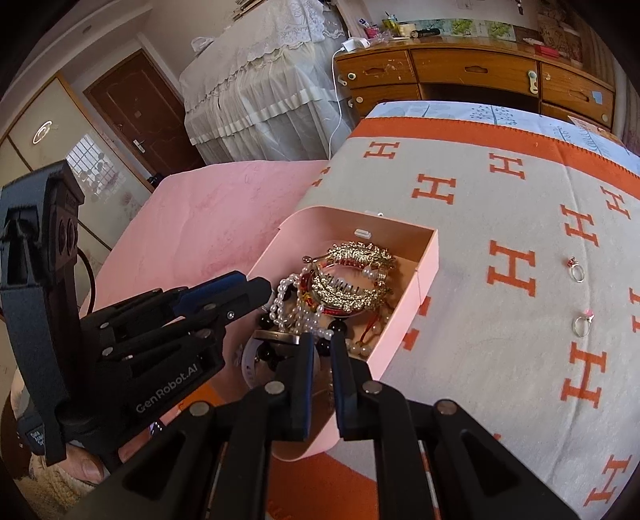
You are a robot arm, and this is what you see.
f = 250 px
Q: Tell me how far into the scene the surface at 268,133 sits, measured from the camera.
A: About 1253 mm.
Q: Verify: the surface at 344,112 has smaller depth from the camera than the surface at 338,354. Reply YES or NO.
A: NO.
Q: Of the surface at 199,295 and the surface at 303,348, which is a longer way from the camera?
A: The surface at 199,295.
Q: Which is closer: the surface at 287,101, the surface at 128,391?
A: The surface at 128,391.
Q: Distance between the surface at 128,391 and the surface at 338,354 please
A: About 88 mm.
